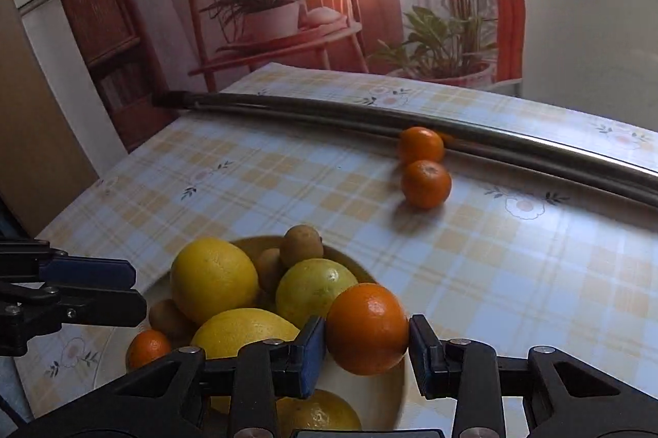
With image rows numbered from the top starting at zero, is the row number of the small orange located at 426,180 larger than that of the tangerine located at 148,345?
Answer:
No.
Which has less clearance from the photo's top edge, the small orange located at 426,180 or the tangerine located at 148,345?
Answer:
The small orange.
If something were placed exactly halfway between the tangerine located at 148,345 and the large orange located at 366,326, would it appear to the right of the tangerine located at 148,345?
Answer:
Yes.
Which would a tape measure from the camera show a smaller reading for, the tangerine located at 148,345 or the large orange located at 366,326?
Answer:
The large orange.
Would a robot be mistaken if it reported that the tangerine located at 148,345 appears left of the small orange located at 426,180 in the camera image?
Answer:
No.
